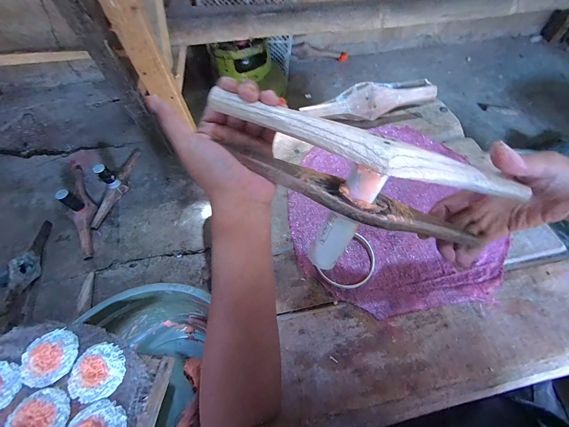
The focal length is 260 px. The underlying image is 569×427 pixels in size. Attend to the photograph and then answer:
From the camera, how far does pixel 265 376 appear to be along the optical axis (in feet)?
0.78

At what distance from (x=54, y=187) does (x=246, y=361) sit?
1.03 m

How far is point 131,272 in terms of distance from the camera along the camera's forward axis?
74.3cm

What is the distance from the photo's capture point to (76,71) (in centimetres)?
118.1

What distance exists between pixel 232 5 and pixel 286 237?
78.6 cm

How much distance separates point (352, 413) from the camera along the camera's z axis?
1.016 ft

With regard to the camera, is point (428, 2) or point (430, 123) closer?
point (430, 123)

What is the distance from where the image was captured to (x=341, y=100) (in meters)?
0.49

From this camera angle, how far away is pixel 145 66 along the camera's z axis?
52.6 centimetres

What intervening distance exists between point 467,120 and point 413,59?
41.5 cm

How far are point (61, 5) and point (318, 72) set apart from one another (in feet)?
3.01

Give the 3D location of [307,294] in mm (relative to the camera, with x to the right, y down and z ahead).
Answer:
(34, 117, 373)

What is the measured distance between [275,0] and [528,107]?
1.06 meters

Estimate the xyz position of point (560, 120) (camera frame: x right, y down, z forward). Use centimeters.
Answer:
(109.7, -36.7, 100.5)

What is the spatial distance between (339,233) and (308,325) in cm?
16.1

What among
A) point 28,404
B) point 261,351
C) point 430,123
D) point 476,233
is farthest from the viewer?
point 430,123

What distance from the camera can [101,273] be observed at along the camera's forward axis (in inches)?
28.79

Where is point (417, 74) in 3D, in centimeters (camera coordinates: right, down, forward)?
(59.5, -62.0, 113.4)

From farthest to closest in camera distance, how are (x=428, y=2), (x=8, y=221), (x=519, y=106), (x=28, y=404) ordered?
(x=519, y=106), (x=8, y=221), (x=428, y=2), (x=28, y=404)

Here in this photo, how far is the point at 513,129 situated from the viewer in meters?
0.97

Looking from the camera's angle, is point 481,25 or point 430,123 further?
point 481,25

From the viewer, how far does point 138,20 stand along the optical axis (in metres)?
0.46

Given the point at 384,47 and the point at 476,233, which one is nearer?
the point at 476,233
